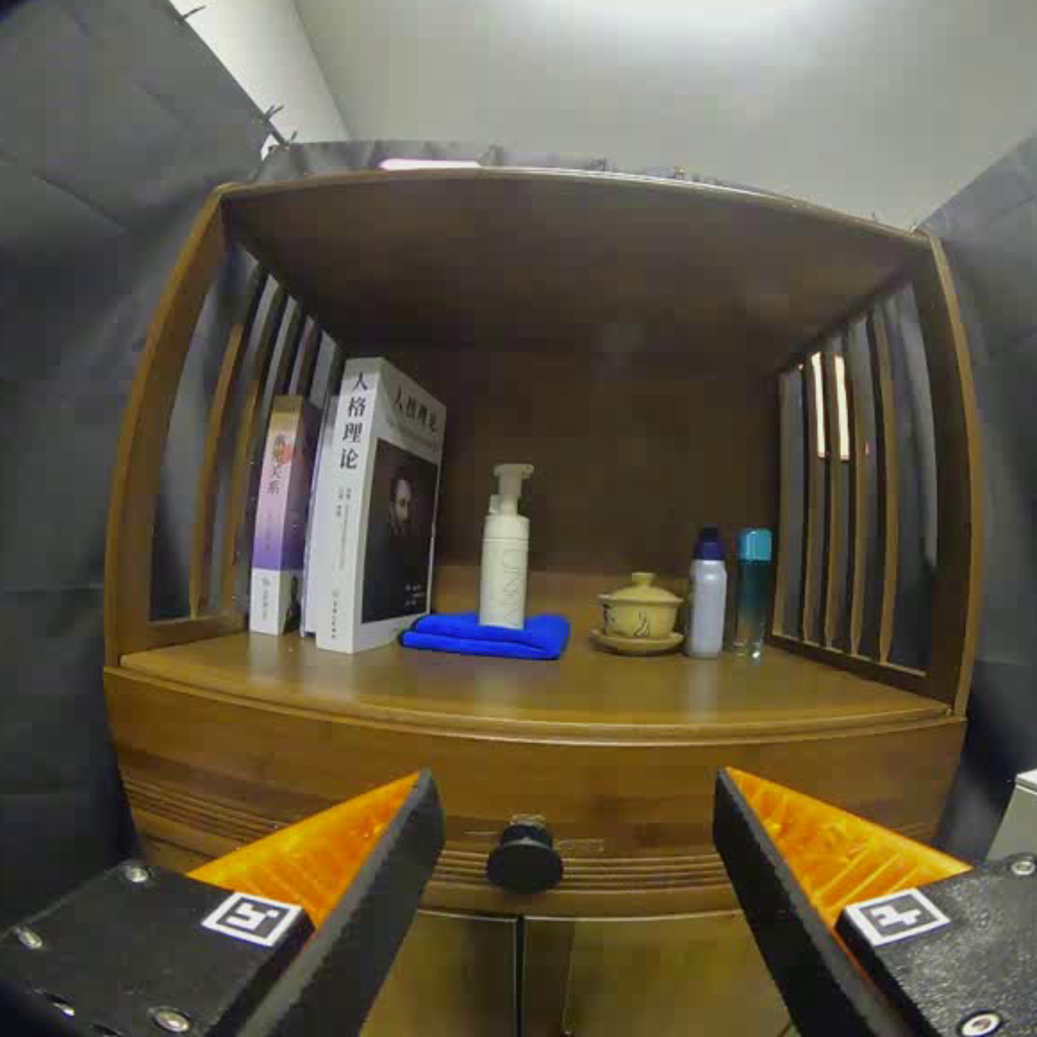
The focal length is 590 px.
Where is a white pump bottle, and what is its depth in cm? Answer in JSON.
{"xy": [500, 529], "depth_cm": 54.0}
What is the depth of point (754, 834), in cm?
10.6
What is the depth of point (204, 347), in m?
0.881
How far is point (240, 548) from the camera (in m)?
0.437
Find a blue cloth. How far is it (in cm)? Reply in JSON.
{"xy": [445, 630], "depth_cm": 48.2}
